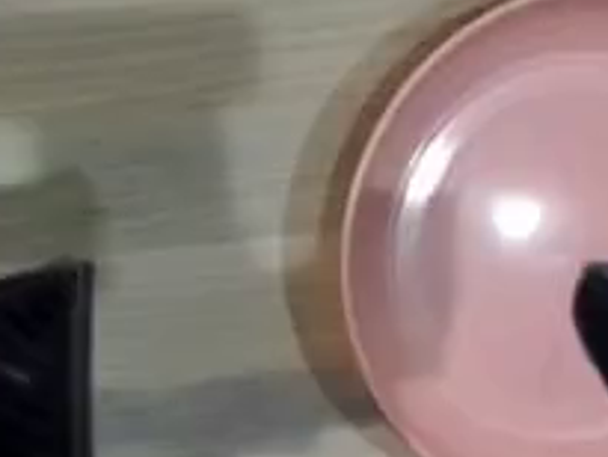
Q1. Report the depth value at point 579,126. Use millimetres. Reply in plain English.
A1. Measured from the camera, point 579,126 is 397 millimetres away.

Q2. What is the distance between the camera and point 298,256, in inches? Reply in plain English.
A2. From where the picture was taken, point 298,256 is about 14.6 inches away.

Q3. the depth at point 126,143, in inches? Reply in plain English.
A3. Point 126,143 appears at a camera distance of 13.8 inches.

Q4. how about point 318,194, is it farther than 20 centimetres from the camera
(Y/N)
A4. Y

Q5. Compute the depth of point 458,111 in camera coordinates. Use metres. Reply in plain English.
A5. From the lens, point 458,111 is about 0.384 metres away.

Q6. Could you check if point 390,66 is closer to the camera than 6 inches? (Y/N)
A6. N

